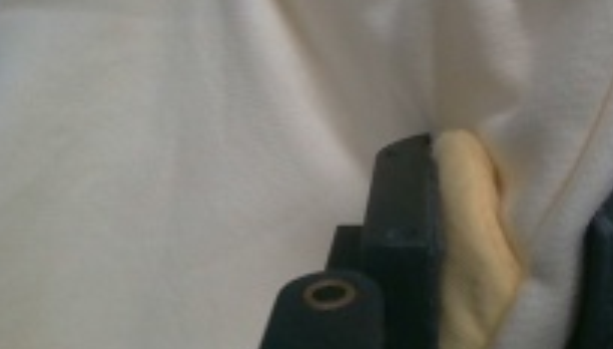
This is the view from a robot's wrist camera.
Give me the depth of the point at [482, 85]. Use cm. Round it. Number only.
8

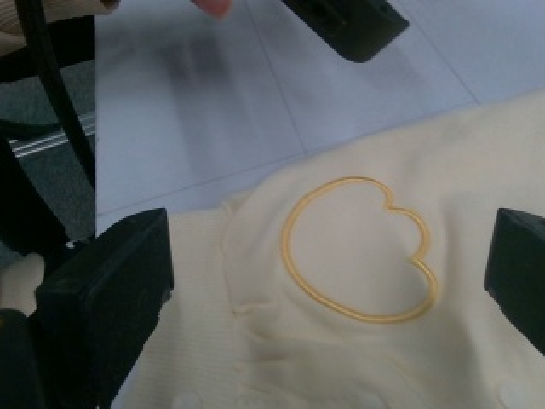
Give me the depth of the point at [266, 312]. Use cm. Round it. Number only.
13

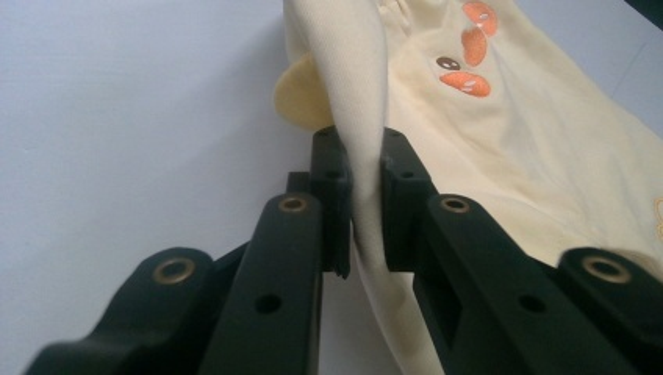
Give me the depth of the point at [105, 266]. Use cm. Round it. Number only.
12

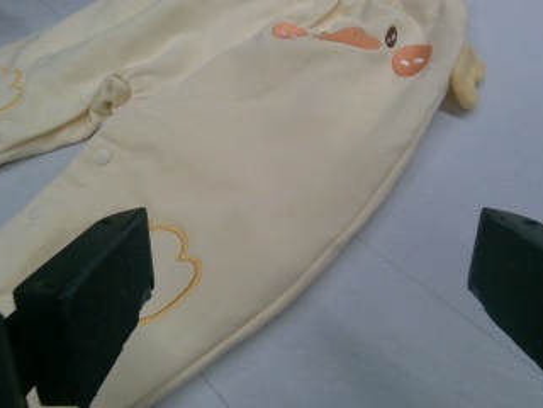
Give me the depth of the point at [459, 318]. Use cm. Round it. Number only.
15

